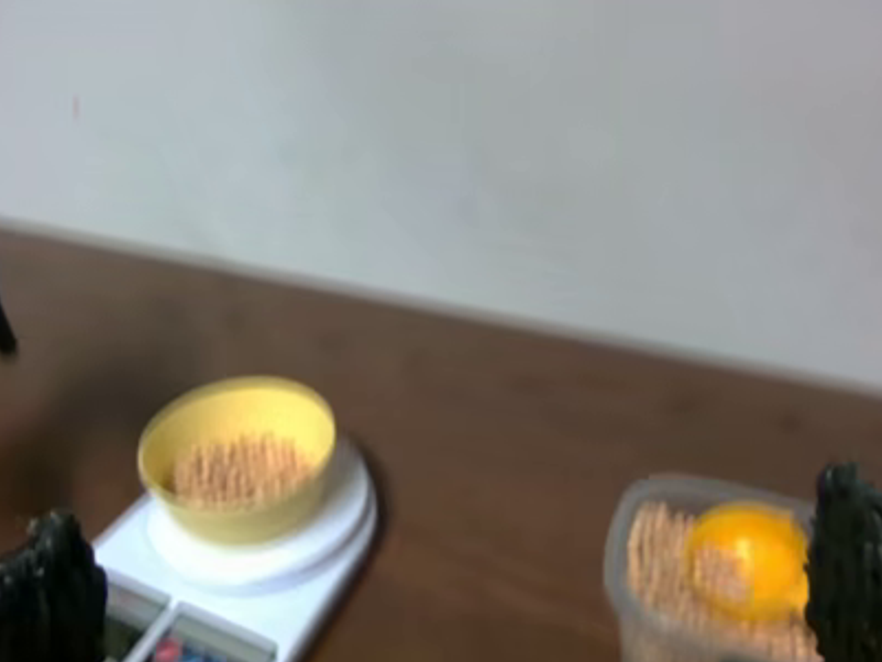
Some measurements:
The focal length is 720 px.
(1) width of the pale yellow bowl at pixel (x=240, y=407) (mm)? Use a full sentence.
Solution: The physical width of the pale yellow bowl at pixel (x=240, y=407) comes out to 116mm.
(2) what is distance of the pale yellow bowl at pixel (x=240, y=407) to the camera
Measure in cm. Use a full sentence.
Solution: In this image, the depth of the pale yellow bowl at pixel (x=240, y=407) is roughly 48.5cm.
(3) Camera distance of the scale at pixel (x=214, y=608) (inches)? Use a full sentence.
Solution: The distance from the camera to the scale at pixel (x=214, y=608) is 15.8in.
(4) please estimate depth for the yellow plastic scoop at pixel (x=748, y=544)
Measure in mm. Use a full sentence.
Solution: Looking through the camera, the yellow plastic scoop at pixel (x=748, y=544) is about 409mm away.
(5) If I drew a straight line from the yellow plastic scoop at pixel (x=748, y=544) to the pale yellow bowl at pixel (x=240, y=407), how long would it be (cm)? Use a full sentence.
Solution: The yellow plastic scoop at pixel (x=748, y=544) and the pale yellow bowl at pixel (x=240, y=407) sit about 32.9cm from each other.
